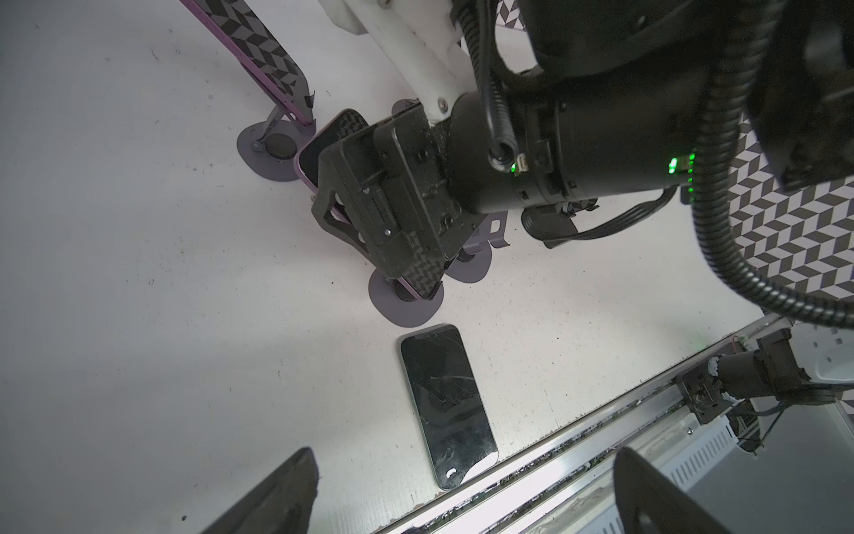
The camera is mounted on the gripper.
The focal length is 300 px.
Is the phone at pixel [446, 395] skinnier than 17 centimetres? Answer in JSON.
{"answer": true}
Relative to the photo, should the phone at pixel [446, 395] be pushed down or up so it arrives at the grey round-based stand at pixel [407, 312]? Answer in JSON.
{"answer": "up"}
